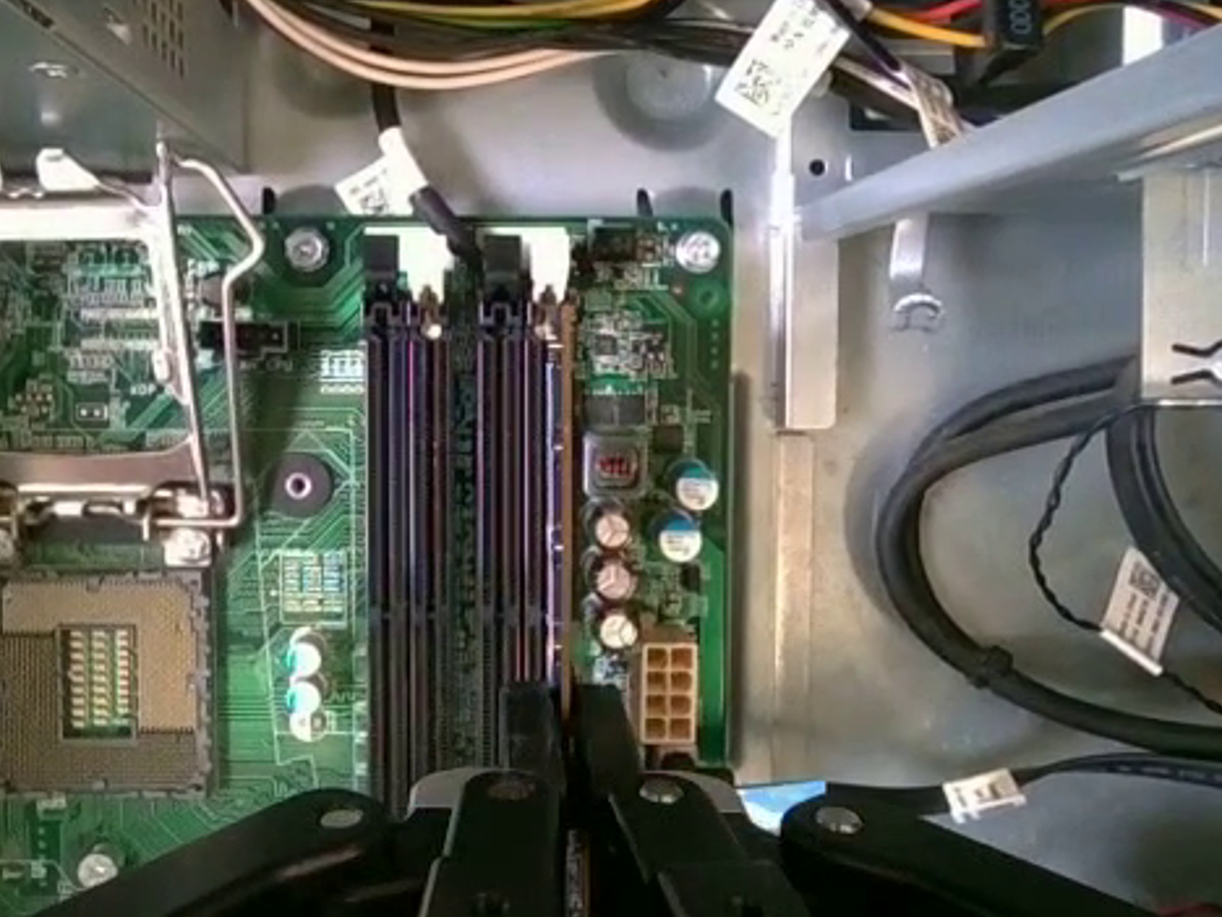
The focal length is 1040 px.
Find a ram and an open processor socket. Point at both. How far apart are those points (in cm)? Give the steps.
Ram: at (552, 508), depth ≈ 18.3 cm
Open processor socket: at (97, 670), depth ≈ 19.2 cm
Gap across the image ≈ 9.0 cm
Depth gap = 19.2 - 18.3 = 0.9 cm
Distance = sqrt(gap across the image^2 + depth gap^2) = sqrt(9.0^2 + 0.9^2) = 9.0 cm
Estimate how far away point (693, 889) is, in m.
0.09
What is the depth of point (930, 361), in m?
0.21
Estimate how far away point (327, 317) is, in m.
0.19
